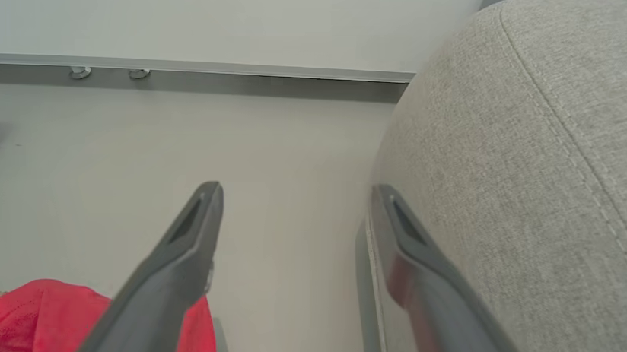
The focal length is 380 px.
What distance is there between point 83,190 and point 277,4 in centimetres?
38.0

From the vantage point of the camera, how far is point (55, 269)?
17.08 inches

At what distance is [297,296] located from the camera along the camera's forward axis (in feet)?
1.455

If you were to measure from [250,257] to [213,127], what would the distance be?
9.40 inches

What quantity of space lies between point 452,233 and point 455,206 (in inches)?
0.56

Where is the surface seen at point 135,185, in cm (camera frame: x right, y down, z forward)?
(-25.5, 1.4, 51.7)

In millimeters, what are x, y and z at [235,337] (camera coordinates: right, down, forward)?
(-86, 178, 410)

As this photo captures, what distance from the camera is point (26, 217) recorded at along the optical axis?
1.545 feet

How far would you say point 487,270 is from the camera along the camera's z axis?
6.99 inches

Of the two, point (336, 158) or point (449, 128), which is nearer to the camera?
point (449, 128)

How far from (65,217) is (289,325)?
0.331 meters

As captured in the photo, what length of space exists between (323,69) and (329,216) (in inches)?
9.27

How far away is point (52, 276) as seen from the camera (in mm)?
429

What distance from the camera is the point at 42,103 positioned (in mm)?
602

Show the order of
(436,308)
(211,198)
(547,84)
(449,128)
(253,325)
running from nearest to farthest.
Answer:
(436,308), (211,198), (547,84), (449,128), (253,325)

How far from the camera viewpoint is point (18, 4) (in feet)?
1.603

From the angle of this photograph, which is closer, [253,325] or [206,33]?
[253,325]

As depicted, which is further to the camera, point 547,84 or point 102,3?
point 102,3

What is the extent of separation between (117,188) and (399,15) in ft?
1.528

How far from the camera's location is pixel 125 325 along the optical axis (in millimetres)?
64

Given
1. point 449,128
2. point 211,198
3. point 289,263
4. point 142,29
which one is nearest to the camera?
point 211,198

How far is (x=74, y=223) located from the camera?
1.553 feet

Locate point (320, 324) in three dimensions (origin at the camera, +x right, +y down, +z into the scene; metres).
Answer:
(0.008, 0.167, 0.426)
